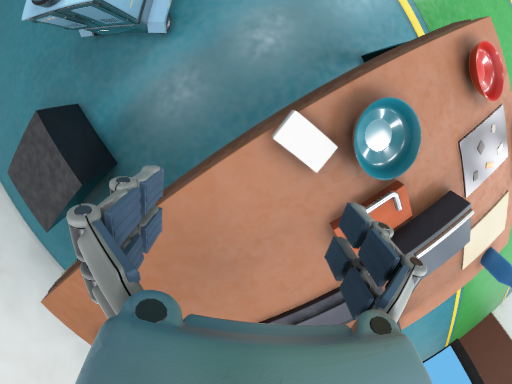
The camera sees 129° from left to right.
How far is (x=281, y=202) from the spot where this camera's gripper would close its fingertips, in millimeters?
294

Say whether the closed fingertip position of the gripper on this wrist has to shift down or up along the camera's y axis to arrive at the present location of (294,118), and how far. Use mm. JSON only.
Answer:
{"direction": "up", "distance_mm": 136}

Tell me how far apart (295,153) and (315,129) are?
0.174 ft

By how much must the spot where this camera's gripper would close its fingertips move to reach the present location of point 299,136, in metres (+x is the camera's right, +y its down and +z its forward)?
(0.074, -0.109, 0.217)

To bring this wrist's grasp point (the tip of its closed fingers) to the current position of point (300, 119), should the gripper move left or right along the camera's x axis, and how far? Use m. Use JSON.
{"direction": "right", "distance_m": 0.075}

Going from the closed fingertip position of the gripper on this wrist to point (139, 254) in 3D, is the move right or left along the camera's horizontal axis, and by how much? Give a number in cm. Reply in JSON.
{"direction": "left", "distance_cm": 6.1}

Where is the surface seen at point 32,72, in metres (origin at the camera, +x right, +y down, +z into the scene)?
(-1.564, -0.836, 0.873)

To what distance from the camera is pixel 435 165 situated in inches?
16.30

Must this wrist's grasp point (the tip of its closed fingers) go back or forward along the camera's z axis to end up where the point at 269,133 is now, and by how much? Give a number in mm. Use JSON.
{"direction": "forward", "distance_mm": 237}

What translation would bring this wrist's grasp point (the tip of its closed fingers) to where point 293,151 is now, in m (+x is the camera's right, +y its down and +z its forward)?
(0.065, -0.085, 0.227)

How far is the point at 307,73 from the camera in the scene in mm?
1028

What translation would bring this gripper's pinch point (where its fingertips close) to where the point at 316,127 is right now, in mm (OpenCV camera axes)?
(109, -131, 234)

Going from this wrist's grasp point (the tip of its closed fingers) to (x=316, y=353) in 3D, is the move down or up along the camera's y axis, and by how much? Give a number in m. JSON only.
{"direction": "down", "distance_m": 0.019}

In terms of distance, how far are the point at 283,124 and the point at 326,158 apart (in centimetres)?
9.6

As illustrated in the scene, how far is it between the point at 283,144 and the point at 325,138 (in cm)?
7.3

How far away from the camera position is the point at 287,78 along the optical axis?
1.04 metres

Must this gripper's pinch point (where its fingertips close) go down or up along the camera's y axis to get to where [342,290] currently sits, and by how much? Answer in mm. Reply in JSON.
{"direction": "down", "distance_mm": 45}

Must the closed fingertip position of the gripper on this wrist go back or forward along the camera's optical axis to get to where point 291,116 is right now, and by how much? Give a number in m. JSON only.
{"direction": "forward", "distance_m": 0.204}

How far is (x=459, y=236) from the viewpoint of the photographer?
0.40 meters

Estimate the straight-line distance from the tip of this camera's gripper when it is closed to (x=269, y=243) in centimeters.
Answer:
34.1
